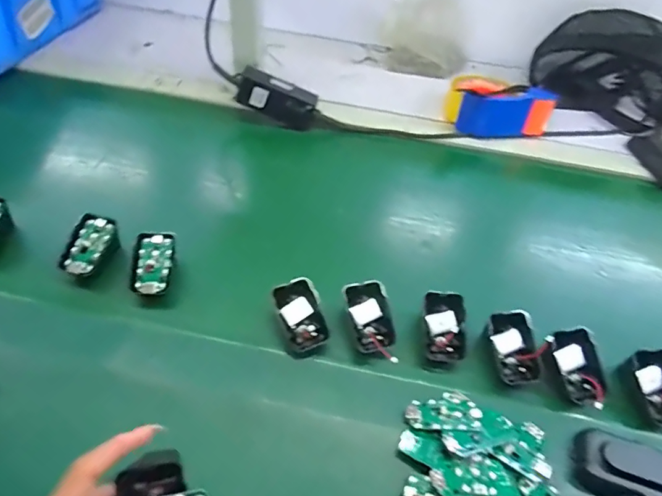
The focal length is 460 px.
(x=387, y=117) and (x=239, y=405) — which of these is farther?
(x=387, y=117)

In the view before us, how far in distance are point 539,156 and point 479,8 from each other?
1.446 ft

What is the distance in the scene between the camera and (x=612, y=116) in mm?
850

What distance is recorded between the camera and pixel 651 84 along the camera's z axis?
807 mm

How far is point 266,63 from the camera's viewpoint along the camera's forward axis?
0.76m

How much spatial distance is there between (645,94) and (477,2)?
1.243 feet

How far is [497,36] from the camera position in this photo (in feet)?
3.32

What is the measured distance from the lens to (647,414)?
44.6 cm

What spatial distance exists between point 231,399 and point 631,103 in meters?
0.83

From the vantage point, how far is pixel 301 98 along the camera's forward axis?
67.0 cm

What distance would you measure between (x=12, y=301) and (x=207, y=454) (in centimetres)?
25.6

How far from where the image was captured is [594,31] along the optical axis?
75.3cm

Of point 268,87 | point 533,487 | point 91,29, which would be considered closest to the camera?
point 533,487

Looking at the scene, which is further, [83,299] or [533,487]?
[83,299]

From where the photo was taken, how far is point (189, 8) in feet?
3.05

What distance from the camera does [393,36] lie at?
0.78 m

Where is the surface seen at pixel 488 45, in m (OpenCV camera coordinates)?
(0.350, -0.451, 1.024)

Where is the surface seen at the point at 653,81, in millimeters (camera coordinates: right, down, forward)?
(557, -289, 805)

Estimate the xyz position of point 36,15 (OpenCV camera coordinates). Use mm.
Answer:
(-502, -397, 767)

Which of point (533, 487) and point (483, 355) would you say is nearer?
point (533, 487)

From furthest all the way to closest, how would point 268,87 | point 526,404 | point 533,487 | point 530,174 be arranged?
point 530,174 → point 268,87 → point 526,404 → point 533,487

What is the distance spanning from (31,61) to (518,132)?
838mm

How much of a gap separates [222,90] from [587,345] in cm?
62.1
